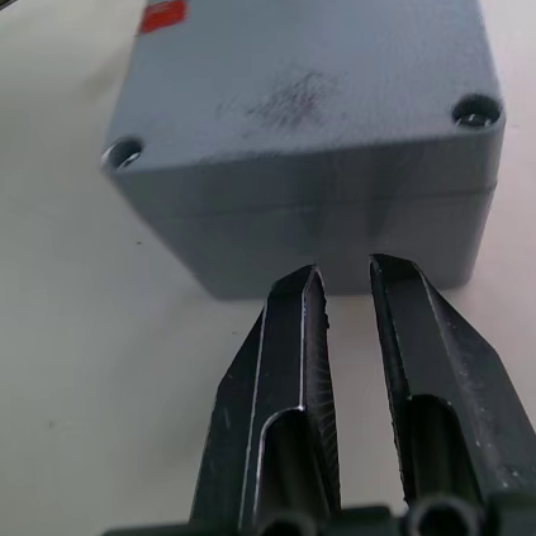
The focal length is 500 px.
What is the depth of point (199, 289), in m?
0.134
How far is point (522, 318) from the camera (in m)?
0.119
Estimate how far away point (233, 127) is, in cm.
8.8
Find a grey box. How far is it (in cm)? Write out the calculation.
Location: (308, 115)
Edges: (112, 123), (503, 123)
Size in pixels = 503 − 112 = 391 px
Actual size ≈ 7.1 cm
Depth = focal length × actual size ÷ size in pixels = 500 × 7.1 ÷ 391 = 9.1 cm
